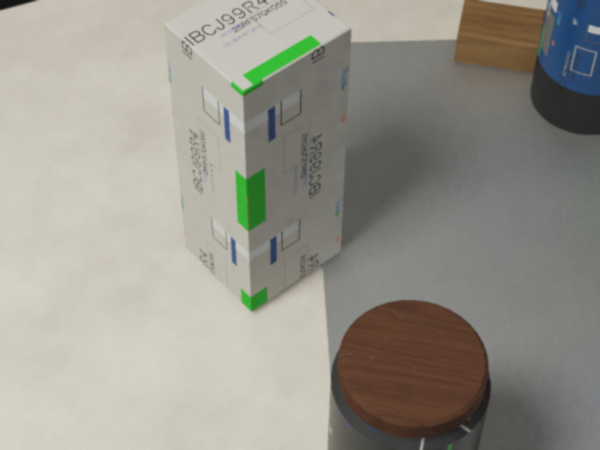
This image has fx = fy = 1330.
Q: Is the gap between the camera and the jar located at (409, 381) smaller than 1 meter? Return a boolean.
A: True
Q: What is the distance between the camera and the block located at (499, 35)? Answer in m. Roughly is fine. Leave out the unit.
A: 0.96
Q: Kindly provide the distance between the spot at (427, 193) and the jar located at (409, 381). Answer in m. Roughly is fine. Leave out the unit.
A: 0.27
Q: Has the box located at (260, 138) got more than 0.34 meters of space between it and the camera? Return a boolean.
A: True
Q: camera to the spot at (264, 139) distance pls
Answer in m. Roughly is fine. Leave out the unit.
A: 0.73
